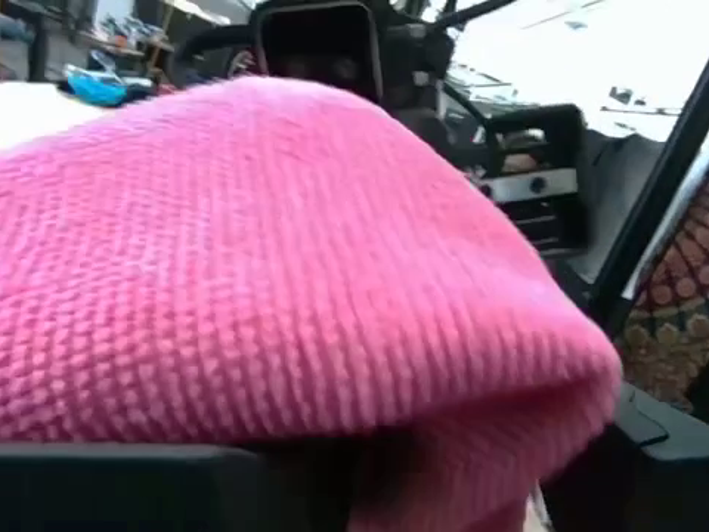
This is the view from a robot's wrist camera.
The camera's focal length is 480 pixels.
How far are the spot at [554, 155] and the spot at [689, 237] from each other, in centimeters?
It's about 297 centimeters.
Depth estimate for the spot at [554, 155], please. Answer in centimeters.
About 18 centimeters from the camera.
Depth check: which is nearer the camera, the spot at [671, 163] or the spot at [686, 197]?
The spot at [671, 163] is nearer.
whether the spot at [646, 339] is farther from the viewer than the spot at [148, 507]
yes
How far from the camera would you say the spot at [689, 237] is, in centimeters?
I'd estimate 252 centimeters.
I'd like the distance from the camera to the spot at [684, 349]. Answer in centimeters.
It's about 236 centimeters away.
